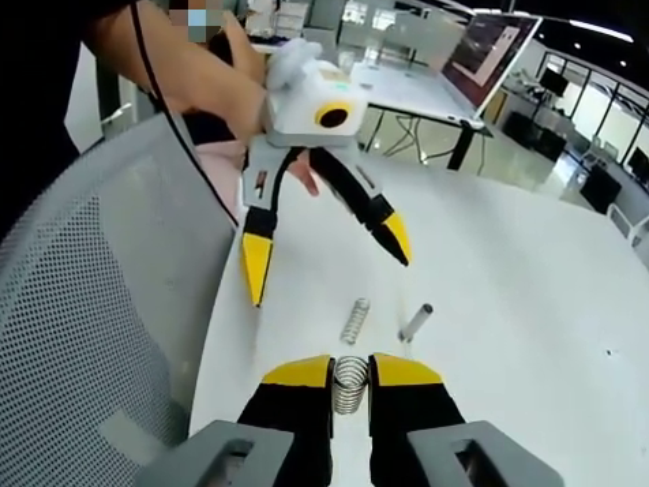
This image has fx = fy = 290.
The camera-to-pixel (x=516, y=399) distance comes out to 23.5 centimeters.
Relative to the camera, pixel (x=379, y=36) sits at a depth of 394.5 centimeters.
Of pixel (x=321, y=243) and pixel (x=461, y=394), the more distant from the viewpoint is pixel (x=321, y=243).
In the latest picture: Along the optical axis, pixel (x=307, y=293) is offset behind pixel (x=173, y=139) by 5.8 centimeters.
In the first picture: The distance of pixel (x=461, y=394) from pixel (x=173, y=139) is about 39.0 centimeters.
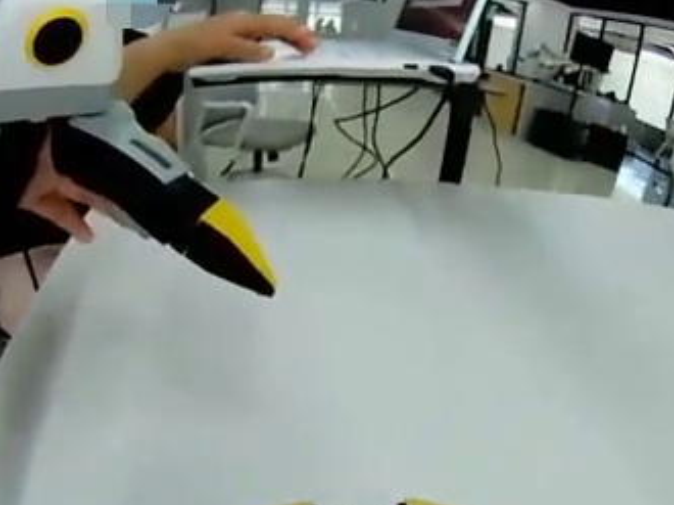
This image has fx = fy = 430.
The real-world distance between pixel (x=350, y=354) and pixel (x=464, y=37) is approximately 30.6 centimeters.
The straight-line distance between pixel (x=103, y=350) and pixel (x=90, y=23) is 18.0 centimeters.
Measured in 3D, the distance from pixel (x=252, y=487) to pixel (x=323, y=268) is 18.7 centimeters.
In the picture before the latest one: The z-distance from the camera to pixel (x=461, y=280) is 36.1 centimeters.
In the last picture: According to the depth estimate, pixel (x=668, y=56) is 391.7 centimeters from the camera.
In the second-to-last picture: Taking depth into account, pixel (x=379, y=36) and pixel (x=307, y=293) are 518.4 centimeters apart.
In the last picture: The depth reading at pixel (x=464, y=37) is 35.7 centimeters.
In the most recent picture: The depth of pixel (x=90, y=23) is 14.3 centimeters.
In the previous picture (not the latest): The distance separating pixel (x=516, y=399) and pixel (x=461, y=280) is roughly 17.9 centimeters.
